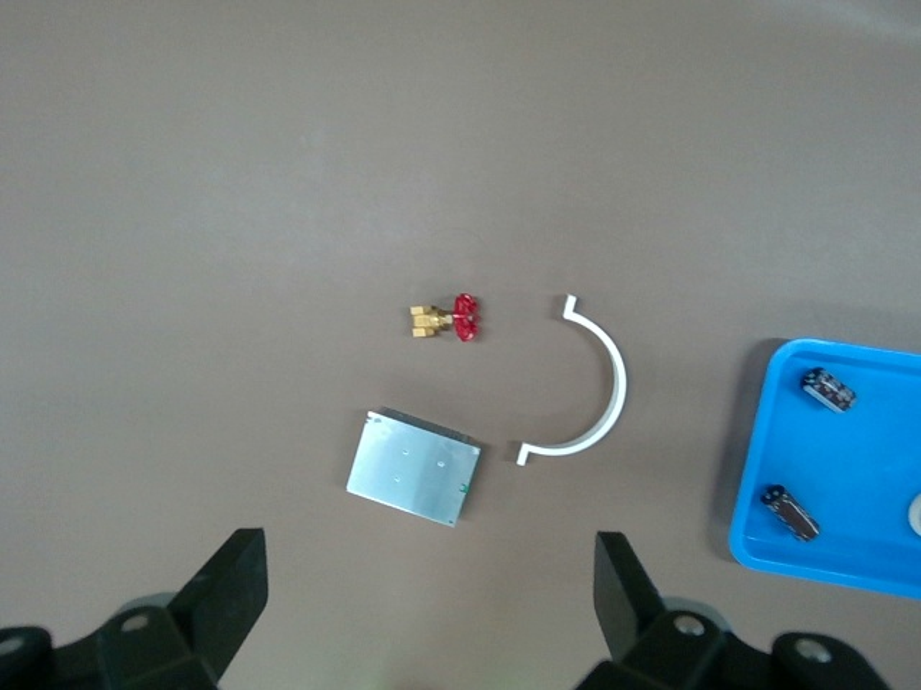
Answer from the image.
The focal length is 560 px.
Query: Split the photo with one vertical cut so the white curved clamp seen at (619,391) and the red valve seen at (465,315) land in different parts: is the white curved clamp seen at (619,391) in the right or left part?
a. left
b. right
Result: b. right
Query: If this photo were flipped left to right, which half would the white curved clamp seen at (619,391) appear in, right or left?
a. left
b. right
Result: a. left
Query: If you counted objects on each side of the photo's vertical midline, which side's count, left or right, would leave out the tray seen at (849,466)?
a. left
b. right
Result: a. left
